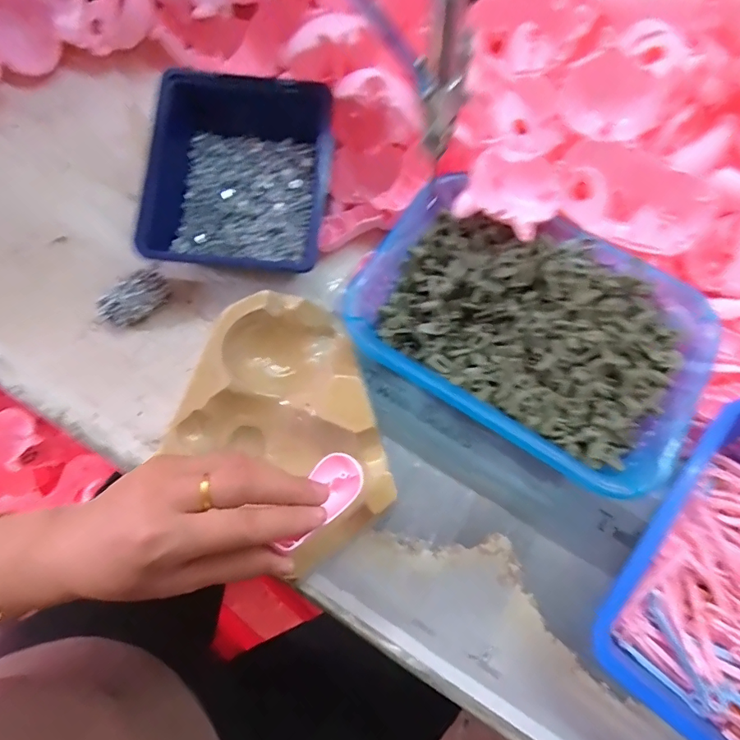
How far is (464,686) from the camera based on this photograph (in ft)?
1.063

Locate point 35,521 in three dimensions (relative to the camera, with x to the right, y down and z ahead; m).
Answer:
(-0.184, 0.084, 0.260)

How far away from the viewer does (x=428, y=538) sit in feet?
1.169

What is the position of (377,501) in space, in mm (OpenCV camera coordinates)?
(5, 88, 314)

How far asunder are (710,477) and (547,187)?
0.254m

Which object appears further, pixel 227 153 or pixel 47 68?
pixel 47 68

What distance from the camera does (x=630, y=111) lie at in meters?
0.362

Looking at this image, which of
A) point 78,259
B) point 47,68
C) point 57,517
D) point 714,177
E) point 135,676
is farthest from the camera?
point 47,68

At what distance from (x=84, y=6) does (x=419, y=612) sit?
631mm

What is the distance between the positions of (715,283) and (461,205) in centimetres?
22.4

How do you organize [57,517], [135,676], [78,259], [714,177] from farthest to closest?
[78,259]
[714,177]
[135,676]
[57,517]

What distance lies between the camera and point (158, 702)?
322mm

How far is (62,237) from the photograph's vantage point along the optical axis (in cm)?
42.8

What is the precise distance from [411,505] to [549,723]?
16.9cm

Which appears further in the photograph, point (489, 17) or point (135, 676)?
point (489, 17)

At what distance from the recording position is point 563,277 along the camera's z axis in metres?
0.356

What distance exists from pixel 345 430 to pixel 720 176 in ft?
1.192

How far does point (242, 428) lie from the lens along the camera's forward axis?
34.9 centimetres

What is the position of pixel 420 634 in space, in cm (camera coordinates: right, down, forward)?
(3.6, 19.1, 34.0)

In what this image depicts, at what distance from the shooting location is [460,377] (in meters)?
0.365

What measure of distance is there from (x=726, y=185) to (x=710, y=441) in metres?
0.212

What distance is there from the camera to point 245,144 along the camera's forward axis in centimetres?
42.8

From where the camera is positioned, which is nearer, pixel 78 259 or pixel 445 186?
pixel 445 186
